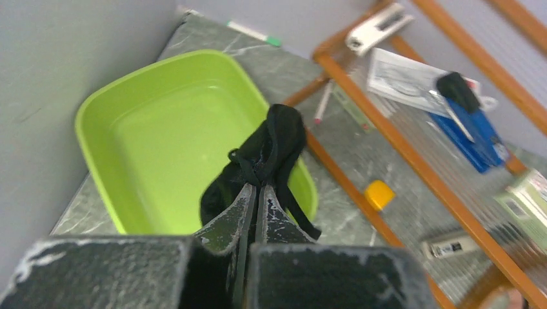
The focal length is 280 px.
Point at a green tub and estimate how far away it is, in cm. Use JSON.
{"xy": [161, 129], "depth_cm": 51.2}
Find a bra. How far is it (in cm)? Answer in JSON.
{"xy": [264, 151], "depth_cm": 15.1}
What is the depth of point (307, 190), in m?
0.446
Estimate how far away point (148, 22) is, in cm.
51.4
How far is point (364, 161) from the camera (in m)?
0.546
